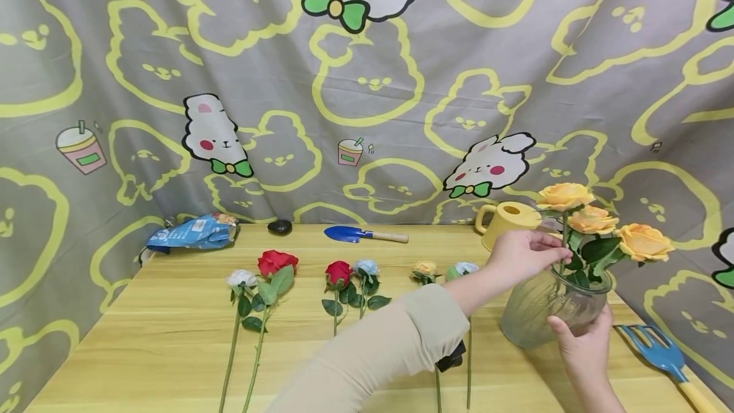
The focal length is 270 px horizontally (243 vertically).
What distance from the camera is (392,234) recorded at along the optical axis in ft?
2.195

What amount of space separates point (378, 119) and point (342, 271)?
0.341 meters

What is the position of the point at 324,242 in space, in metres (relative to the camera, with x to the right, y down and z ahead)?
(-0.102, 0.094, 0.648)

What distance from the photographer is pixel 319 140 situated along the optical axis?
56.3 cm

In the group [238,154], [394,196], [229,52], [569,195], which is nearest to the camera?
[569,195]

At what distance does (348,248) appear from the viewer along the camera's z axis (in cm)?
63.3

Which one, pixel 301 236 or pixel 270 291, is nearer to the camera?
pixel 270 291

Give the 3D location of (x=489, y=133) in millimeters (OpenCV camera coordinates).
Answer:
(251, -168, 547)

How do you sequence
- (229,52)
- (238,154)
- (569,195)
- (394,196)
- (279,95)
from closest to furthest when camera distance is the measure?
(569,195) < (229,52) < (279,95) < (238,154) < (394,196)

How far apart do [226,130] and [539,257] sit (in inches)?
22.75

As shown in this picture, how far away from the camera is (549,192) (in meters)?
0.330

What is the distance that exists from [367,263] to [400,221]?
21.4 centimetres

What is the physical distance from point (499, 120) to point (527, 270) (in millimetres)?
357

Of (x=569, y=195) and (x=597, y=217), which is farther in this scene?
(x=597, y=217)

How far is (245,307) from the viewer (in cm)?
48.4

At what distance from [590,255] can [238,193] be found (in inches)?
26.66

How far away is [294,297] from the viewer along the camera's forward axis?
1.706 ft

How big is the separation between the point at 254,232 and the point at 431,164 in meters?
0.462

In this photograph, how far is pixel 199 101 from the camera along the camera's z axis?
496 millimetres

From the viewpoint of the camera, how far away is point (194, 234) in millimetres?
584

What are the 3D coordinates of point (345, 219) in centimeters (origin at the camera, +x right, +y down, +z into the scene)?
(-5.9, 3.7, 71.1)

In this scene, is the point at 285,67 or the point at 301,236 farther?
the point at 301,236

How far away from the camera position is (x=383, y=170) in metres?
0.603
